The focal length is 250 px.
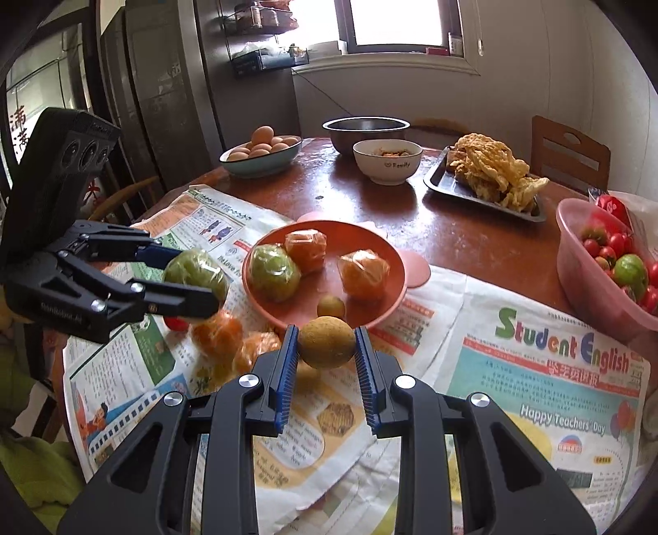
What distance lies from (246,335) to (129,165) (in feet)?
5.549

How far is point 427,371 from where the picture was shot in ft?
0.534

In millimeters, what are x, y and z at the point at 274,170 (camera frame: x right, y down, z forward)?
(-104, -205, 475)

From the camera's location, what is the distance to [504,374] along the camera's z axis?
146mm

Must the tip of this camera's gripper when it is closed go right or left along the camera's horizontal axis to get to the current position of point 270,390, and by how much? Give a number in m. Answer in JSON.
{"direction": "left", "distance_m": 0.020}

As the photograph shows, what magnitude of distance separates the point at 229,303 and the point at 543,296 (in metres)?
0.324

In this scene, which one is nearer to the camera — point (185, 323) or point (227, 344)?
point (227, 344)

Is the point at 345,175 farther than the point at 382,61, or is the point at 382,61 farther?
the point at 382,61

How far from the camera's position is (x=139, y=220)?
1.425 feet

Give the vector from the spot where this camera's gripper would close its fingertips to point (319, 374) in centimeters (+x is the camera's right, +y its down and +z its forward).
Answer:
(-0.6, 3.2, 3.0)

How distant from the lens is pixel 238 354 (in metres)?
0.162

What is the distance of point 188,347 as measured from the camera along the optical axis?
0.653ft

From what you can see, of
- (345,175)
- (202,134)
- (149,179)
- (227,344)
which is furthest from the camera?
(149,179)

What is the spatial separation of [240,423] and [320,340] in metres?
0.054

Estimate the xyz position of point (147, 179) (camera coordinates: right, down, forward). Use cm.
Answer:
(-84.2, -43.4, 91.3)

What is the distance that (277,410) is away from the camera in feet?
0.236

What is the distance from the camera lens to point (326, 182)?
1.377 feet

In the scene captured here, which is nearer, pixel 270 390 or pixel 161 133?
pixel 270 390

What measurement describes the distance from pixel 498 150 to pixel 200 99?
889mm

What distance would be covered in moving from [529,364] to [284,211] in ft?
1.142

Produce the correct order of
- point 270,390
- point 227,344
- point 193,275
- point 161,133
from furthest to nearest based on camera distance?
point 161,133
point 227,344
point 193,275
point 270,390

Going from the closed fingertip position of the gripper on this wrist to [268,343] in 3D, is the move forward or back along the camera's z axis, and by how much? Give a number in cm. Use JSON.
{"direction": "forward", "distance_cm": 3.4}

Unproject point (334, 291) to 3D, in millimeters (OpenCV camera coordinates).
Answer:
(8, 17, 229)

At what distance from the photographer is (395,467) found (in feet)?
0.385

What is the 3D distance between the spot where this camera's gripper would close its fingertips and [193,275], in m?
0.087

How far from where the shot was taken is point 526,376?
13.9 cm

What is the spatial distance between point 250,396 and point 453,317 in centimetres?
17.8
